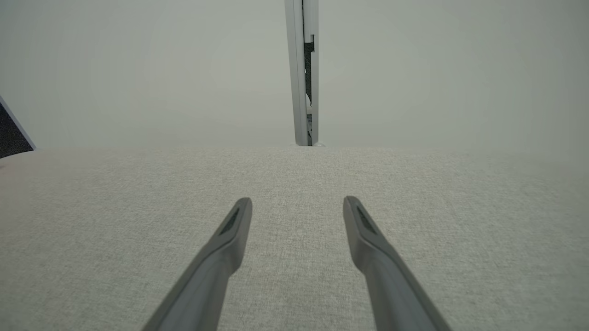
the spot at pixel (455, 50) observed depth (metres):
0.478
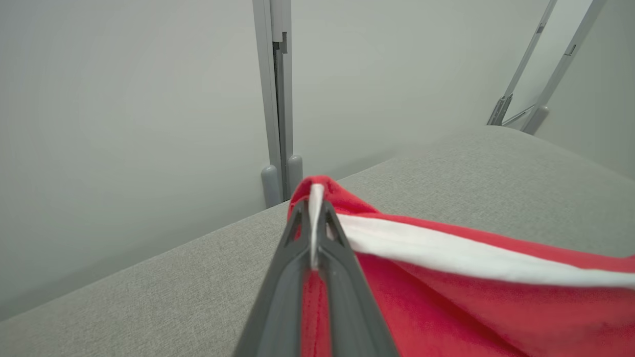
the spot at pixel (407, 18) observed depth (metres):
0.551
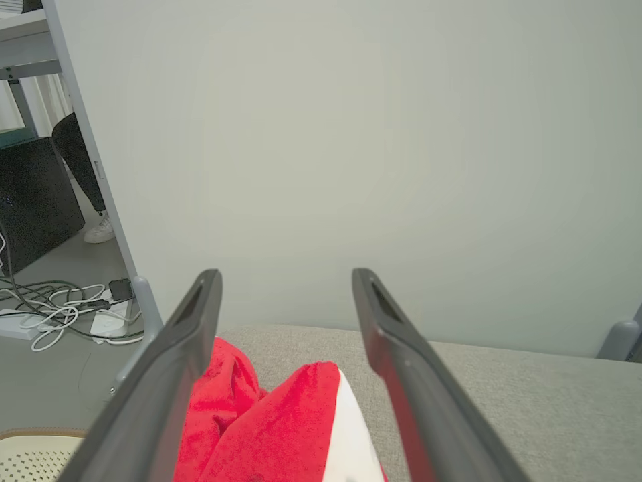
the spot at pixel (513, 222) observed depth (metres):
0.522
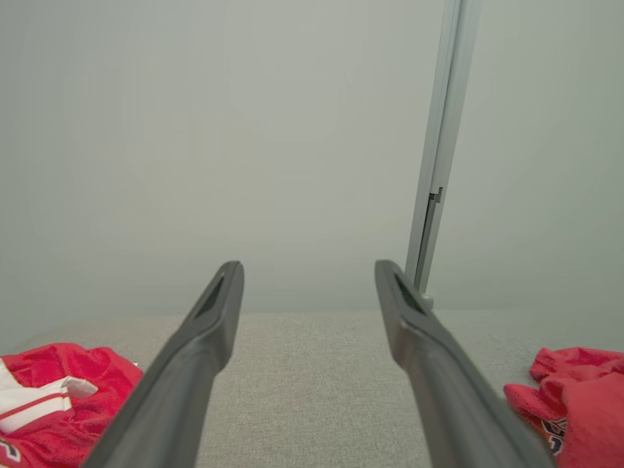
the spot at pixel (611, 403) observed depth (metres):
0.225
